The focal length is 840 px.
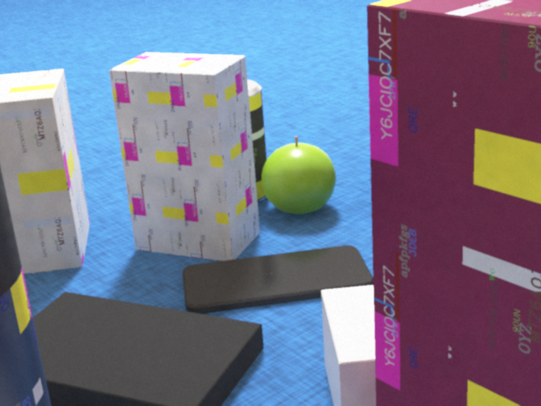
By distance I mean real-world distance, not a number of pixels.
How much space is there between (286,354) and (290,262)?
5.13 inches

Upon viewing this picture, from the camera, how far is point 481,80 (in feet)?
1.093

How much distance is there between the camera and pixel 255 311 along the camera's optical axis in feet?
2.228

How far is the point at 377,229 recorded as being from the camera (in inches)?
16.00

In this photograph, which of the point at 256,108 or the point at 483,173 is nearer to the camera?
the point at 483,173

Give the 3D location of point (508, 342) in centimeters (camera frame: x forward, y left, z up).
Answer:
(36.6, -10.4, -6.1)

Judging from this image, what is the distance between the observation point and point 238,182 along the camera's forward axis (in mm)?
756

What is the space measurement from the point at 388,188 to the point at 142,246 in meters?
0.441

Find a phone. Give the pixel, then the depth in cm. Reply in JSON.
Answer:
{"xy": [272, 279], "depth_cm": 71.0}

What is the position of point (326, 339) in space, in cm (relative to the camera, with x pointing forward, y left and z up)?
(57.0, -3.8, -9.3)

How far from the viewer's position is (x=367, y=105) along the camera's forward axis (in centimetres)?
116.7

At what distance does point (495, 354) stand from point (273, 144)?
69.4 cm

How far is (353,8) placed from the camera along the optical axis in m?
1.823

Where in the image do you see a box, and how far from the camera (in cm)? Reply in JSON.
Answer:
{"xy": [39, 168], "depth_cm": 73.1}

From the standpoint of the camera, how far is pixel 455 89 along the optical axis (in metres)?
0.344

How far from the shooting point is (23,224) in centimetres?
74.9

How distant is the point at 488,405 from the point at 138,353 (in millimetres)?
284

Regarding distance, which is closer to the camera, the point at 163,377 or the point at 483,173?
the point at 483,173
